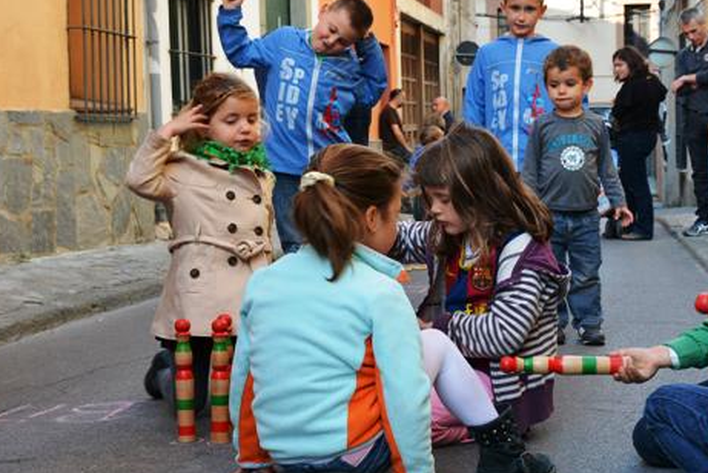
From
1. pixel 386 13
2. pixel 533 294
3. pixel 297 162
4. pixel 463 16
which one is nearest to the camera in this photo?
pixel 533 294

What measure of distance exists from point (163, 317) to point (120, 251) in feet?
19.6

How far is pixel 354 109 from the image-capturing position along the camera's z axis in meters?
5.99

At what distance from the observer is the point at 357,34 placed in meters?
5.60

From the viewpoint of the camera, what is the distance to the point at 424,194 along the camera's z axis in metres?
4.06

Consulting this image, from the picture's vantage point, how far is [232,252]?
4.53 meters

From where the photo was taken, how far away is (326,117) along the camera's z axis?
5.67 metres

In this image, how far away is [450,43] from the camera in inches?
1137

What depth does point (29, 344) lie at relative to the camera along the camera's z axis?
648 centimetres

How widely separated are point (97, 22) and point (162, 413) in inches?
264

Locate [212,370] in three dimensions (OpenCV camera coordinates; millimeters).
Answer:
(-482, 459, 4229)

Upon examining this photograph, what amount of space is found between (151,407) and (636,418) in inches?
73.5

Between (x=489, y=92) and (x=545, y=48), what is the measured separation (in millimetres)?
371

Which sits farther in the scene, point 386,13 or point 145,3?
point 386,13

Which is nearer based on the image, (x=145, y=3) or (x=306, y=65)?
(x=306, y=65)

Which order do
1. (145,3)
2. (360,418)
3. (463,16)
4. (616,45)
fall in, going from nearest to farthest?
(360,418)
(145,3)
(463,16)
(616,45)

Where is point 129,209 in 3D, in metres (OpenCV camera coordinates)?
(-2.03, -0.24, 11.19)

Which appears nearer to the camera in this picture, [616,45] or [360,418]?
[360,418]

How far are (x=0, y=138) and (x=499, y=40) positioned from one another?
438cm

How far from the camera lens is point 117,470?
3.94 metres

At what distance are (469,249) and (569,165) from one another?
207 centimetres

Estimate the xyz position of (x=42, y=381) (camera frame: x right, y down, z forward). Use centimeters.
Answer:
(-138, 64, 548)

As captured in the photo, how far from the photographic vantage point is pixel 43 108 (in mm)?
9896
